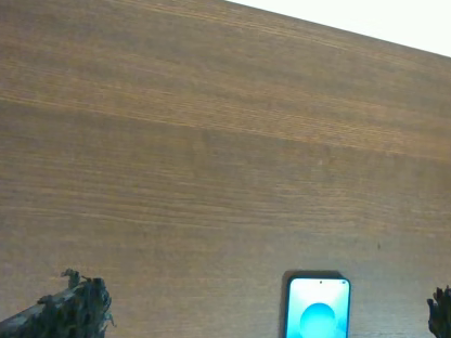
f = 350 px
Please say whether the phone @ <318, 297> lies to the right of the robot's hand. yes
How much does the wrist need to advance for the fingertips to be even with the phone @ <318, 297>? 22.6 centimeters
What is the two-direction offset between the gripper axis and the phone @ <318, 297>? right by 4.7 centimeters, down by 22.0 centimeters
